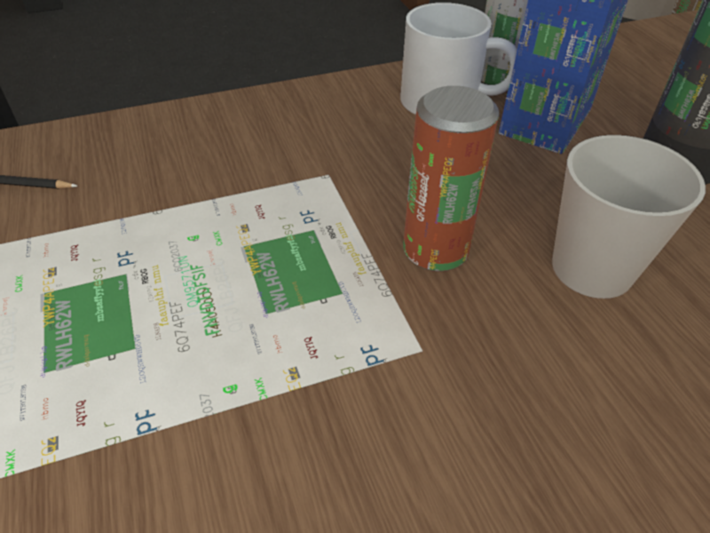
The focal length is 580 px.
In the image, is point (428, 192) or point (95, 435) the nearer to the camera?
point (95, 435)

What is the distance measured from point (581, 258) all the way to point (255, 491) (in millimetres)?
271

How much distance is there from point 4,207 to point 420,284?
0.36 metres

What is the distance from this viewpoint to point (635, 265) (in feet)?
1.33

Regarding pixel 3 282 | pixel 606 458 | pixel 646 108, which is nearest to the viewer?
pixel 606 458

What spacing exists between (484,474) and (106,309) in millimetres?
287

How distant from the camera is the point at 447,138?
0.36m

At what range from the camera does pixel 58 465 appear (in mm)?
345

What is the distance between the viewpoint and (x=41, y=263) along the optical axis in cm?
45.8

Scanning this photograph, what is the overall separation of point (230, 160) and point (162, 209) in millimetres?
86

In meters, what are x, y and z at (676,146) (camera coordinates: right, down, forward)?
(0.286, -0.107, 0.516)

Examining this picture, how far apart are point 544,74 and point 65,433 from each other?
0.47m

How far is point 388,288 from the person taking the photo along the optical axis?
1.454 feet

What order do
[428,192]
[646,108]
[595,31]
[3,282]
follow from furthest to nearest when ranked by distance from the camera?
[646,108], [595,31], [3,282], [428,192]

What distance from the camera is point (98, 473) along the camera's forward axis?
0.34 meters

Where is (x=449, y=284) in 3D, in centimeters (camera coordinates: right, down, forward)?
(7.3, 1.4, 44.7)

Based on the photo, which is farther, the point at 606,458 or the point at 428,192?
the point at 428,192

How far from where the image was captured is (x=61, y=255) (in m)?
0.46

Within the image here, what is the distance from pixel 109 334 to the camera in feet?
1.35

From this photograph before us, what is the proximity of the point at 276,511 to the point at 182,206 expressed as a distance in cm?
28.2

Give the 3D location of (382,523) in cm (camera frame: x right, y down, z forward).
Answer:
(1.5, 14.3, 32.3)

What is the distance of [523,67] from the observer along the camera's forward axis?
1.743 feet

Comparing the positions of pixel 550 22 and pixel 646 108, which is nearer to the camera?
pixel 550 22
